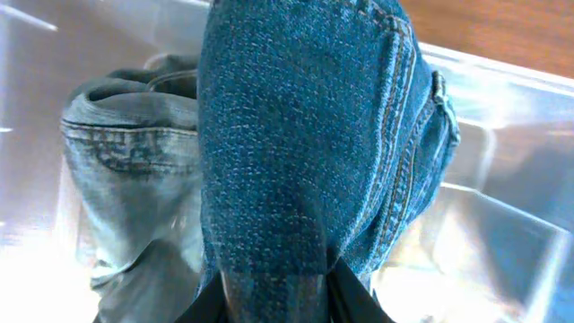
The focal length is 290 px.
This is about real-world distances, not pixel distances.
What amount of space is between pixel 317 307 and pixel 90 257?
1.019 ft

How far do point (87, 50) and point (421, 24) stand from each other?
1.061 feet

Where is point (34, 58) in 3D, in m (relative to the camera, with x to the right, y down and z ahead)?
(-0.233, -0.095, 0.265)

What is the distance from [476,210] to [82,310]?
436 mm

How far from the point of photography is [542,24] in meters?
0.301

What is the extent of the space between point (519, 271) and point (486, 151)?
0.151 metres

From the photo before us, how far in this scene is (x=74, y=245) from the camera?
0.951ft

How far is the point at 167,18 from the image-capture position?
10.58 inches

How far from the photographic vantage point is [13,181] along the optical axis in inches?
10.92

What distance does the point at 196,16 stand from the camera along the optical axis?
271 mm

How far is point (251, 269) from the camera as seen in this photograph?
2.73 inches

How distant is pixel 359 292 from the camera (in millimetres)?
65

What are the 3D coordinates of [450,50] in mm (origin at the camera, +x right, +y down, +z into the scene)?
(167, -115, 296)

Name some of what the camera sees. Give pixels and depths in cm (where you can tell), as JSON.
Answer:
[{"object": "dark jeans", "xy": [305, 153]}, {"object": "container", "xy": [507, 135], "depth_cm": 31.3}]

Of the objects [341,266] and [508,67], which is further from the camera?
[508,67]

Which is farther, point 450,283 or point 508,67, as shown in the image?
point 450,283

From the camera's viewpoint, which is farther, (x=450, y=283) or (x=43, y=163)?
(x=450, y=283)

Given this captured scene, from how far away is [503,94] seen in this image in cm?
30.8
